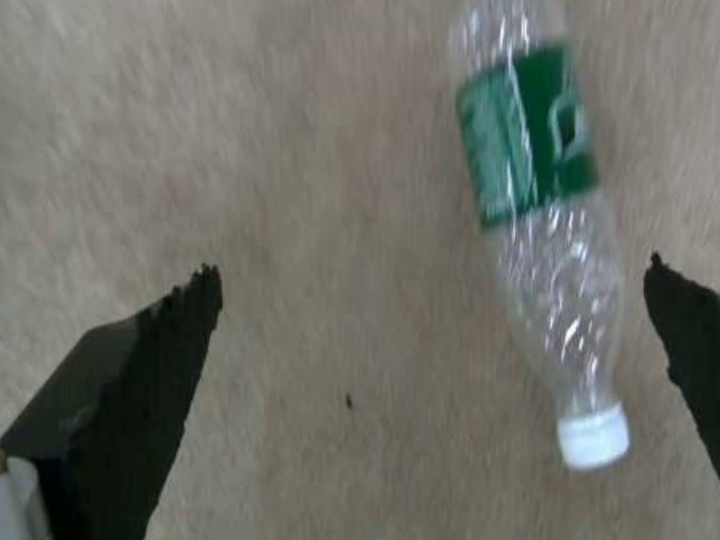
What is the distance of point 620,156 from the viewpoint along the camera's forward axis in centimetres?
26.0

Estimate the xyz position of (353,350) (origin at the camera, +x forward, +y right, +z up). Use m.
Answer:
(0.308, -0.003, -0.036)

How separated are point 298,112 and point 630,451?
234mm

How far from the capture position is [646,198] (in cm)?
25.6

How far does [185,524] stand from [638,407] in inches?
11.06

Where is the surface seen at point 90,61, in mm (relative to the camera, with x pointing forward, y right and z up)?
(373, -184, 107)

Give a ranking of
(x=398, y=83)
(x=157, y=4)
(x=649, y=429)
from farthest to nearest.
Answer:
(x=157, y=4)
(x=398, y=83)
(x=649, y=429)

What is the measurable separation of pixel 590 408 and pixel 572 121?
96 millimetres

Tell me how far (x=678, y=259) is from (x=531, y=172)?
9.9 cm

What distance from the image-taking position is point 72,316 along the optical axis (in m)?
0.377

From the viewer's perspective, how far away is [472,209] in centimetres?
28.5

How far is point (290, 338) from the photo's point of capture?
32.1cm

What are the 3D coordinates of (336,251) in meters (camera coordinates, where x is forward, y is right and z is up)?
(0.312, -0.013, 0.008)

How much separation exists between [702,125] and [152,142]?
0.324 meters

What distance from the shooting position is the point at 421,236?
0.295 meters

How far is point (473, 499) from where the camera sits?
11.14 inches

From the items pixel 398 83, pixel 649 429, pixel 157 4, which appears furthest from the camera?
pixel 157 4

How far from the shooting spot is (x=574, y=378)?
9.05 inches

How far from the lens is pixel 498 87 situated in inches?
8.53

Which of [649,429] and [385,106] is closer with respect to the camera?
[649,429]

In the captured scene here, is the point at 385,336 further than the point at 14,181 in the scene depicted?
No

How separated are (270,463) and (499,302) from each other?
0.158 metres

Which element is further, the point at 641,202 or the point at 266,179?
the point at 266,179
